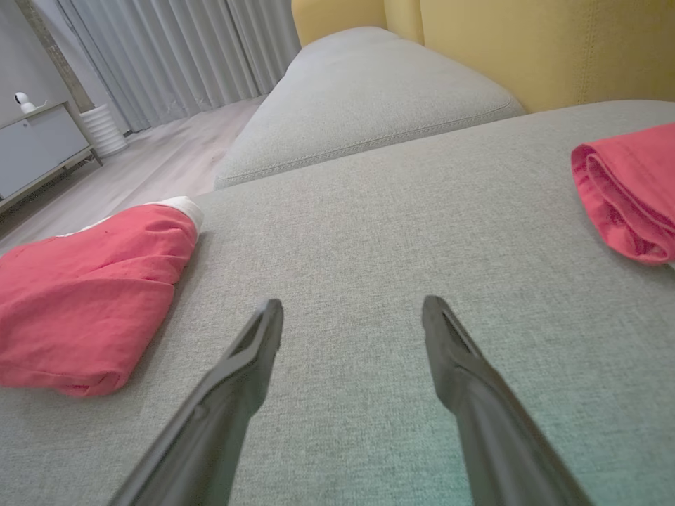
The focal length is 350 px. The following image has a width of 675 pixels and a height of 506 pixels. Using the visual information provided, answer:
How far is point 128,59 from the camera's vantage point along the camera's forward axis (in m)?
3.328

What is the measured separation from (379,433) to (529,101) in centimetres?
62.9

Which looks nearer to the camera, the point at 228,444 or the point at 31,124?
the point at 228,444

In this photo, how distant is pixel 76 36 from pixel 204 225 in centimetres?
404.1

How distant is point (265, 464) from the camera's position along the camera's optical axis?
0.138 m

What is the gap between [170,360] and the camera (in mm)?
194

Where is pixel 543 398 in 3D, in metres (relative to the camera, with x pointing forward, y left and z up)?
(0.130, -0.082, -0.058)

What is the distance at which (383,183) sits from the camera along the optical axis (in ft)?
0.992

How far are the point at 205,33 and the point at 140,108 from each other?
1002mm

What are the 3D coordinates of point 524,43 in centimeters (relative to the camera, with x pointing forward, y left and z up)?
(56.9, -30.2, 33.9)

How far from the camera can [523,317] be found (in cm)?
16.0

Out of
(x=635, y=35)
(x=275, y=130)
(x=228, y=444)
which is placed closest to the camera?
(x=228, y=444)

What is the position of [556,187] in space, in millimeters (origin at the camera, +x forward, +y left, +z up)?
(236, -151, 45)

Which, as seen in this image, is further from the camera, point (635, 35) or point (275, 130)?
point (275, 130)

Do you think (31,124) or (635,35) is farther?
(31,124)

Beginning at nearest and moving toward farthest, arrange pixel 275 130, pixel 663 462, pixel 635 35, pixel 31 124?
pixel 663 462
pixel 635 35
pixel 275 130
pixel 31 124

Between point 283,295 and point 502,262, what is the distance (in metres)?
0.128

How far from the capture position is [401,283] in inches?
7.70

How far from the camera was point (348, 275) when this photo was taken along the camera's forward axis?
8.31 inches

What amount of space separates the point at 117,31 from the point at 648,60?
157.81 inches

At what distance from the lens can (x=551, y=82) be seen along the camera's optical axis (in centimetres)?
51.8

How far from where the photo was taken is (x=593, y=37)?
446 millimetres

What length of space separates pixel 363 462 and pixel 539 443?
0.295 feet
